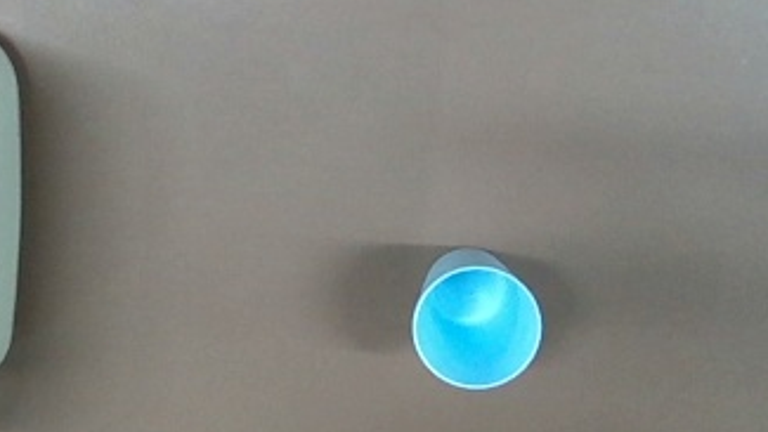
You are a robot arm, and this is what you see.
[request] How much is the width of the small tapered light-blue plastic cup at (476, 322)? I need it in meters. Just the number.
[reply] 0.079
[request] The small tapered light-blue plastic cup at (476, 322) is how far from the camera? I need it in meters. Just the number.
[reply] 0.607
